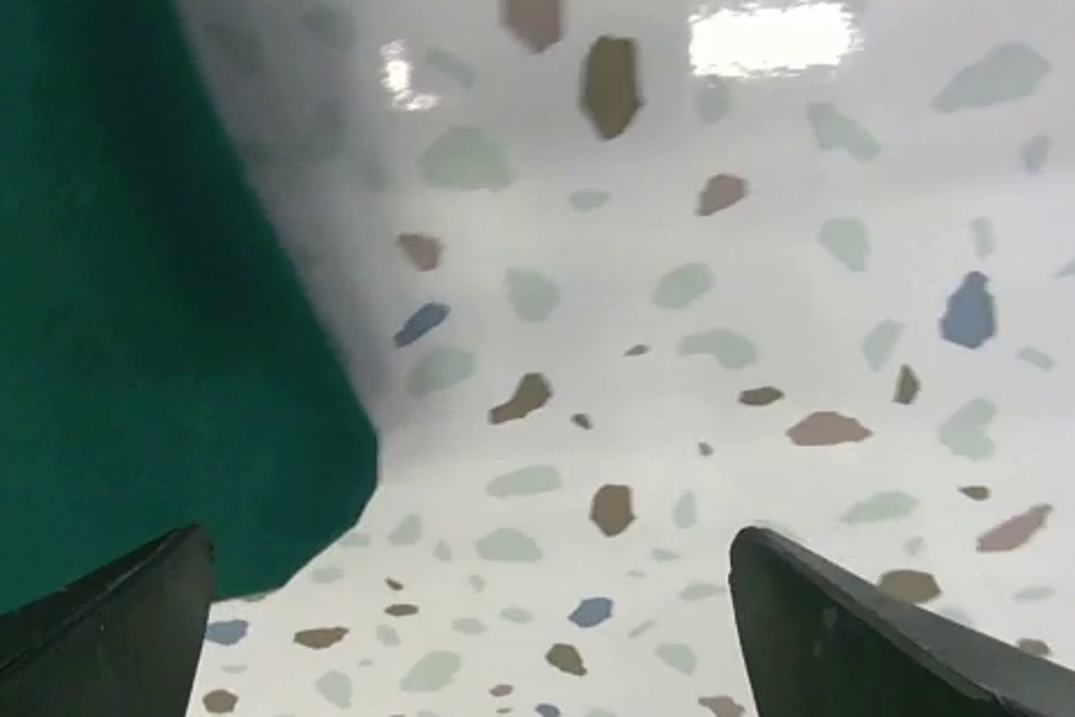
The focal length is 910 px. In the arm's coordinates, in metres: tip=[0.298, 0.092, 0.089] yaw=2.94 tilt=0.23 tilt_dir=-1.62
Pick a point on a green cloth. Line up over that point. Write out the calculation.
Green cloth: at (28, 345)
Where the gripper would land: (485, 306)
Offset right in the image ≈ -0.104 m
Offset up in the image ≈ -0.001 m
Image right, in the arm's axes = (cos(yaw), sin(yaw)) = (cos(2.94), sin(2.94)) = (-0.980, 0.200)
Image up, in the arm's axes = (-sin(yaw), cos(yaw)) = (-0.200, -0.980)
Move = offset right × image right + offset up × image up = -0.104 × (-0.980, 0.200) + (-0.001) × (-0.200, -0.980) = (0.102, -0.020) m
Goal = tip + move = (0.298, 0.092) + (0.102, -0.020) = (0.400, 0.072) m
Length of the move = √(0.102² + (-0.020)²) = 0.104 m
Lined up already (within 0.02 m)? 0.104 ≥ 0.02, so no
